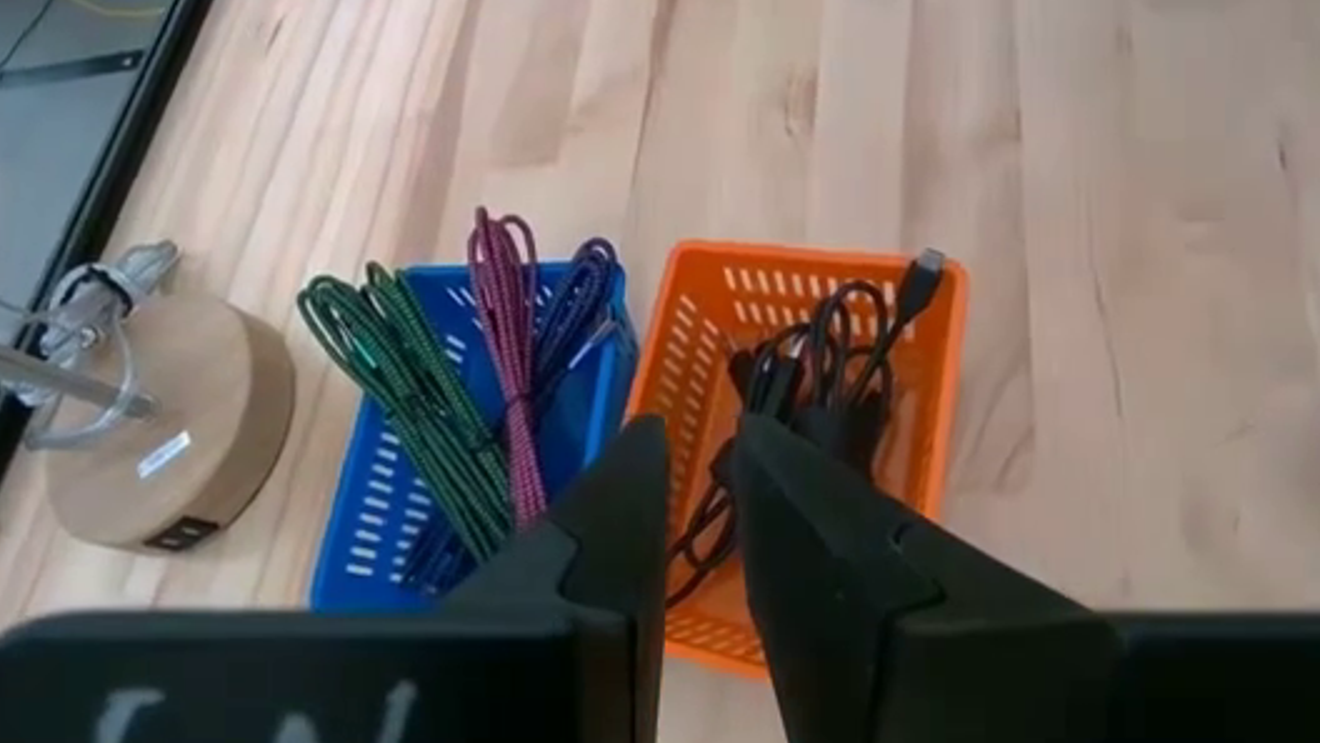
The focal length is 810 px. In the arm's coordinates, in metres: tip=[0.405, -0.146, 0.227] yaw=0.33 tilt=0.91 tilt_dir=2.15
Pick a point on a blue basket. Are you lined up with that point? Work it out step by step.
Blue basket: at (413, 514)
Going straight down, the gripper lands at: (846, 664)
Error right in the picture ≈ -0.179 m
Error up in the picture ≈ 0.067 m
Picture right, in the arm's axes = (cos(yaw), sin(yaw)) = (cos(0.33), sin(0.33)) = (0.946, 0.324)
Picture up, in the arm's axes = (-sin(yaw), cos(yaw)) = (-0.324, 0.946)
Move = error right * picture right + error up * picture up = -0.179 * (0.946, 0.324) + 0.067 * (-0.324, 0.946) = (-0.191, 0.005) m
Goal = tip + move = (0.405, -0.146) + (-0.191, 0.005) = (0.214, -0.141) m
Length of the move = sqrt((-0.191)^2 + 0.005^2) = 0.191 m
Lined up (within 0.02 m)? 0.191 >= 0.02, so no
